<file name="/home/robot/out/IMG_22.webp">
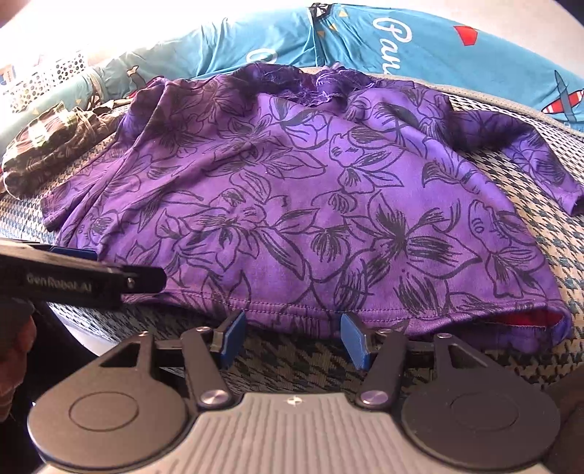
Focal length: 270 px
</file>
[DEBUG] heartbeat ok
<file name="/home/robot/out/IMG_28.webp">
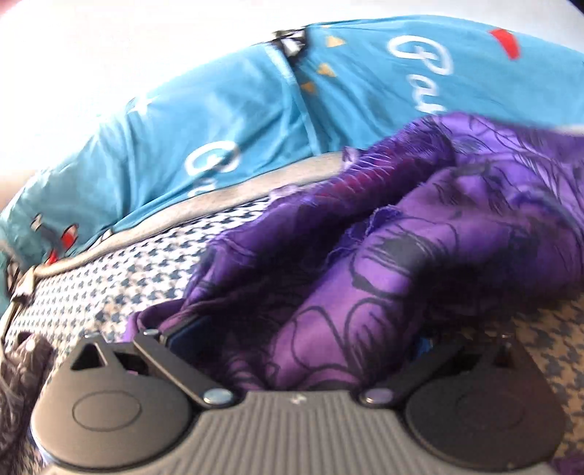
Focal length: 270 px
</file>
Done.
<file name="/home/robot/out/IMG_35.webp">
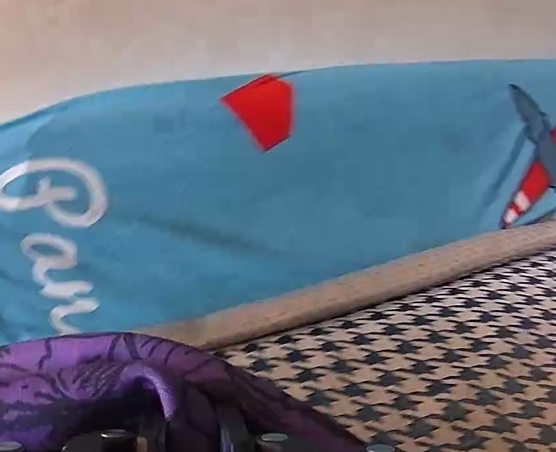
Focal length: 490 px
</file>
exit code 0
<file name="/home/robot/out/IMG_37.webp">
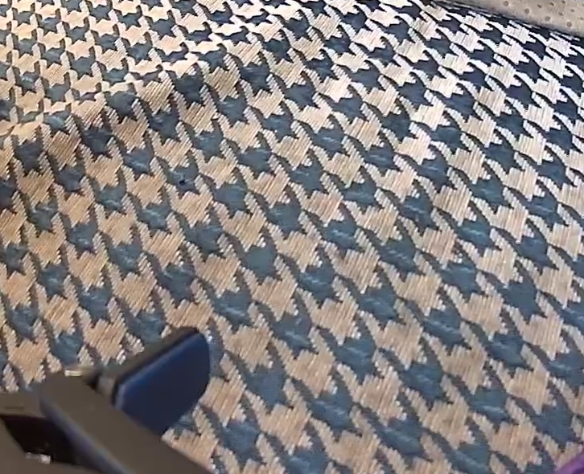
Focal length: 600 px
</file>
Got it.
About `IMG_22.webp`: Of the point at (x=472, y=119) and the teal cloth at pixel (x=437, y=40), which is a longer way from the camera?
the teal cloth at pixel (x=437, y=40)
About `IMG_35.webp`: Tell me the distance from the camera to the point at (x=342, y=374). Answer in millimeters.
~304 millimetres
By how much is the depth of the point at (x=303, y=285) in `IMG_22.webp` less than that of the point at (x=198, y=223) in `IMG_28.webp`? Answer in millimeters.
134 millimetres
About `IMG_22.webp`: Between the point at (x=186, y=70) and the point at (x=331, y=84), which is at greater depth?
the point at (x=186, y=70)
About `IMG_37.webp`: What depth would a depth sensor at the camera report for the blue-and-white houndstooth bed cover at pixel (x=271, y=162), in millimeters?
~256 millimetres
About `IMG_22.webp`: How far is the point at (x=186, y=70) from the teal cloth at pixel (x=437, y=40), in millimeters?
~601 millimetres
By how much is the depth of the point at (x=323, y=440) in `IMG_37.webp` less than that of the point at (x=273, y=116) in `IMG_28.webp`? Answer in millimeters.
97 millimetres
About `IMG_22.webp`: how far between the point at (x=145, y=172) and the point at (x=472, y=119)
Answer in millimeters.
~402 millimetres
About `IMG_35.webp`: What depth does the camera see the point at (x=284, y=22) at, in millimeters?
~435 millimetres
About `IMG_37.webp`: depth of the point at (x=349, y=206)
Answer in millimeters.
~241 millimetres
